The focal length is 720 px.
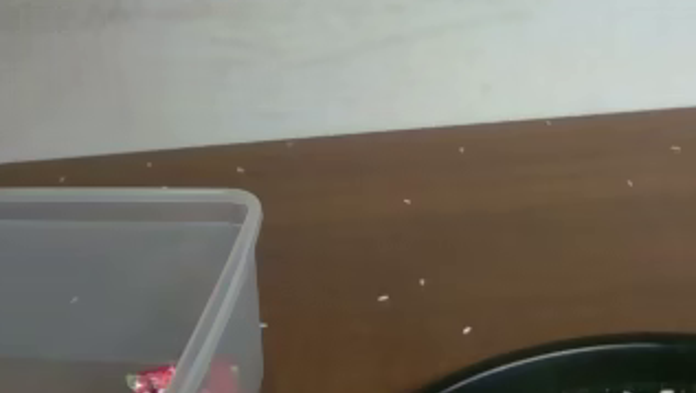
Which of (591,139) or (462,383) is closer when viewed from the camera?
(462,383)

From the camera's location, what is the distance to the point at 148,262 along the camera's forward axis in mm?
345

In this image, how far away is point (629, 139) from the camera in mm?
584

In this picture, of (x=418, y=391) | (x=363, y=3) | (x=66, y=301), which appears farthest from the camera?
(x=363, y=3)

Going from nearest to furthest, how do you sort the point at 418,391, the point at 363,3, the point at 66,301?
the point at 418,391
the point at 66,301
the point at 363,3

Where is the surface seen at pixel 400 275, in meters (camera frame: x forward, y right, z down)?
(0.436, 0.032, 0.049)

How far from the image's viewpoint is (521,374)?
329mm

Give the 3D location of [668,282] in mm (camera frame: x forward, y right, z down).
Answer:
(408, 185, 50)

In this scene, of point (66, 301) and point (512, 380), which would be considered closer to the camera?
point (512, 380)

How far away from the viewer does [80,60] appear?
599 millimetres

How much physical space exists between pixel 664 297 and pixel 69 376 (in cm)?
32.8

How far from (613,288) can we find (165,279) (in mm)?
250

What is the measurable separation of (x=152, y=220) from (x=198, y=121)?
1.003ft

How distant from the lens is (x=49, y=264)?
1.167 ft

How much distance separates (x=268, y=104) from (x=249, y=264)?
34.5cm

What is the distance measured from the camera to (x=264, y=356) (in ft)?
1.242

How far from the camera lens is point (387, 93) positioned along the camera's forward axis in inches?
24.43

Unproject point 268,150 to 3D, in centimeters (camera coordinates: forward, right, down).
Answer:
(61.5, -6.8, -3.9)

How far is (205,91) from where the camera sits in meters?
0.614

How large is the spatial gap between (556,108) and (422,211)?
20.4cm

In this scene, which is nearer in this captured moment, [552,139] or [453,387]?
[453,387]

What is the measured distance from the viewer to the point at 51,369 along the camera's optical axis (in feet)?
1.242

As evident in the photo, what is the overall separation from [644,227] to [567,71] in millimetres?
200
